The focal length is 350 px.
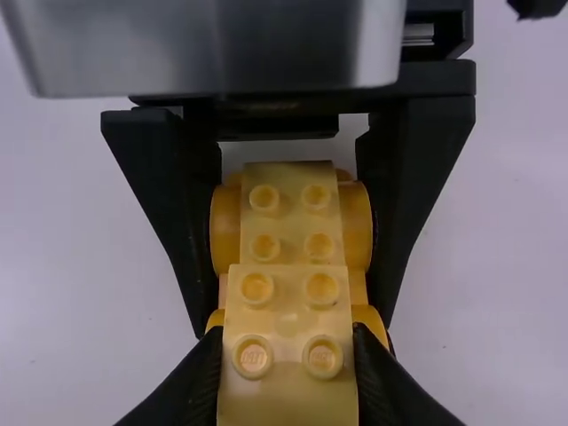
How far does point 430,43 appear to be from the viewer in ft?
0.315

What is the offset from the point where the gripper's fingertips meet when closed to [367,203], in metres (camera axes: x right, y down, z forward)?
(0.026, -0.039, 0.017)

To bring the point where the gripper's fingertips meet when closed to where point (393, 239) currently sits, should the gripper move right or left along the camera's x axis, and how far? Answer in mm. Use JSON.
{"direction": "right", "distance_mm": 32}

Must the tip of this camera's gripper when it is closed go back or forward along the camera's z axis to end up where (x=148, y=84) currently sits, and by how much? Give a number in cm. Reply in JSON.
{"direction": "back", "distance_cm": 5.8}

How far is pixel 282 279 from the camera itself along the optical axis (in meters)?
0.092

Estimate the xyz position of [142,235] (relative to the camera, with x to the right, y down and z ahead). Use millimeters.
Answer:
(-62, 8, 151)

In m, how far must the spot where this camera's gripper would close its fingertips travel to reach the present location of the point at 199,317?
0.037

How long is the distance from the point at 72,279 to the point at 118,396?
0.051 meters

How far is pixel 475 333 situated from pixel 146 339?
0.127 metres

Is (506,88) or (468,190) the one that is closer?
(468,190)

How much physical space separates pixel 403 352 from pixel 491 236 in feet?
0.218

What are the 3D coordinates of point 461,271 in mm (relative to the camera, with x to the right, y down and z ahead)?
(74, 23, 146)

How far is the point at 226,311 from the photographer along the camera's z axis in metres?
0.088

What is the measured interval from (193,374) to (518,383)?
0.125 metres

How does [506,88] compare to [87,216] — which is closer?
[87,216]

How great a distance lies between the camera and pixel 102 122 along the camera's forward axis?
0.090 metres

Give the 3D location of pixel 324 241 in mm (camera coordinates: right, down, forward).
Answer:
(12, 7, 104)

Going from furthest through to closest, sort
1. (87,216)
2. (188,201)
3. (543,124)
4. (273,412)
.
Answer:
1. (543,124)
2. (87,216)
3. (188,201)
4. (273,412)

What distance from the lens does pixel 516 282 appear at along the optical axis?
5.66 inches

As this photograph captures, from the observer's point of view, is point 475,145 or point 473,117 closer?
point 473,117

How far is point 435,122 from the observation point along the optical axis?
0.090 m

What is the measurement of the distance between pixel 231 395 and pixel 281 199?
0.183ft

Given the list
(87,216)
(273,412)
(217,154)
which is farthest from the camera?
(87,216)

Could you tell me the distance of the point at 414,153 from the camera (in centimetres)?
9.4

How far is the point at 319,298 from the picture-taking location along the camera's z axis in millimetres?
89

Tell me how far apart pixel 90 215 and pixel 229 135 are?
0.074 metres

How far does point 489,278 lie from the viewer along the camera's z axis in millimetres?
145
